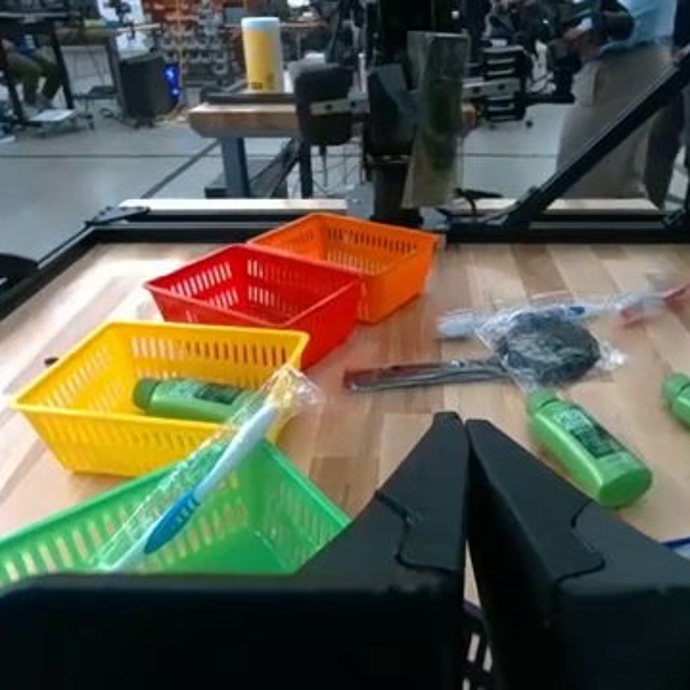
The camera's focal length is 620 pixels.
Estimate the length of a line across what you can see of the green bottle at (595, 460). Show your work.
Actual span ≈ 10.0 cm
Edge pixels: (527, 399), (638, 499)
Span in the image = √((638 - 527)² + (499 - 399)²) = 149 px
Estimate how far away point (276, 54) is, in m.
1.895
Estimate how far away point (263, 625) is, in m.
0.034
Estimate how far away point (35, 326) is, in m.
0.579
